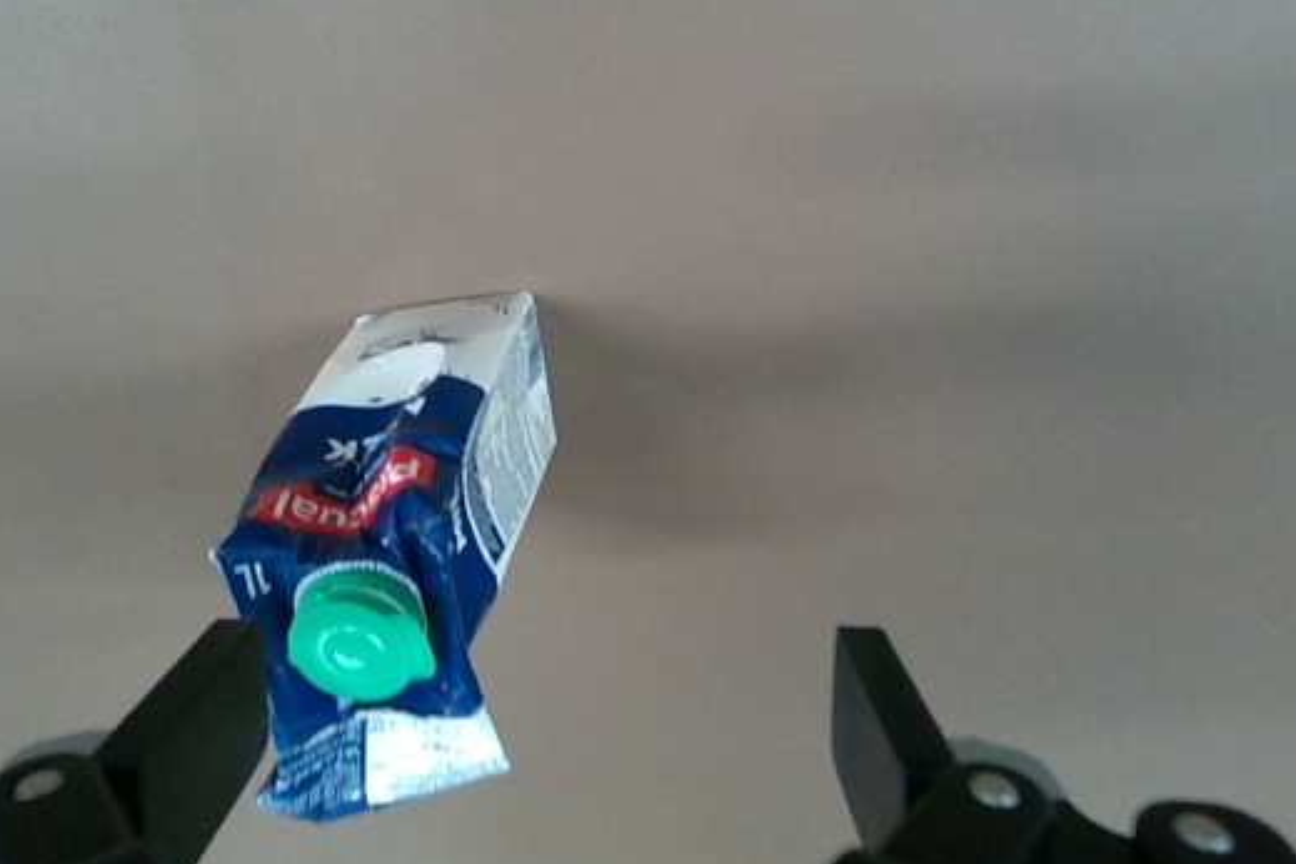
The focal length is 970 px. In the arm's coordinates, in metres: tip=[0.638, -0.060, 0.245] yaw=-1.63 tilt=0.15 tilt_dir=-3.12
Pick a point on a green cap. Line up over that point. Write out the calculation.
Green cap: pixel (358, 633)
Where the gripper would land: (582, 287)
Offset right in the image ~ -0.048 m
Offset up in the image ~ -0.030 m
Image right, in the arm's axes = (cos(yaw), sin(yaw)) = (cos(-1.63), sin(-1.63)) = (-0.059, -0.998)
Image up, in the arm's axes = (-sin(yaw), cos(yaw)) = (0.998, -0.059)
Move = offset right * image right + offset up * image up = -0.048 * (-0.059, -0.998) + (-0.030) * (0.998, -0.059) = (-0.027, 0.050) m
Goal = tip + move = (0.638, -0.060) + (-0.027, 0.050) = (0.611, -0.010) m
Distance to move = sqrt((-0.027)**2 + 0.050**2) = 0.057 m
Lined up before the move (within 0.02 m)? 0.057 >= 0.02, so no
